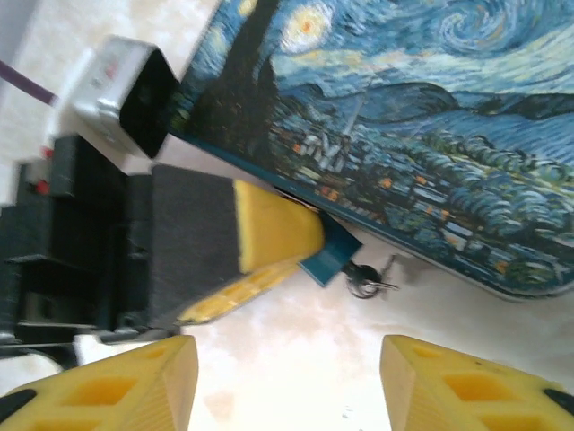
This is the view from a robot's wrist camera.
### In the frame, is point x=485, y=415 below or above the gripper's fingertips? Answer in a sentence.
Point x=485, y=415 appears below the gripper's fingertips in the frame.

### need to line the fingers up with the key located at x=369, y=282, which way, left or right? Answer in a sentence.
To reach the key located at x=369, y=282, the hand has to go right.

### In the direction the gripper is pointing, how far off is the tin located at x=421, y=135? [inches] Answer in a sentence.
The axial distance from the jaws to the tin located at x=421, y=135 is 1.4 in.

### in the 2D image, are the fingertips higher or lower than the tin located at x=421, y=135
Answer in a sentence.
In the 2D image, the fingertips appear lower than the tin located at x=421, y=135.

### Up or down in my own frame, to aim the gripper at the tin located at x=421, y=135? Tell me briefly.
It's up.

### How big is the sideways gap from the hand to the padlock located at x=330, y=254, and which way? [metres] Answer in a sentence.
The arm's lateral step to align the jaws with the padlock located at x=330, y=254 is 0.017 m right.

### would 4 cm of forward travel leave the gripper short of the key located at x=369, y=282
yes

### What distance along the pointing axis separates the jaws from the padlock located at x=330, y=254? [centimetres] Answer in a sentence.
For the fingertips to be even with the padlock located at x=330, y=254, the arm must advance 5.4 cm.

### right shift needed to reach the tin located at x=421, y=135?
yes

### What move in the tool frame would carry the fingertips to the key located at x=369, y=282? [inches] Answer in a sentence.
It's 1.5 in right, 1.0 in down and 2.7 in forward in the gripper's frame.

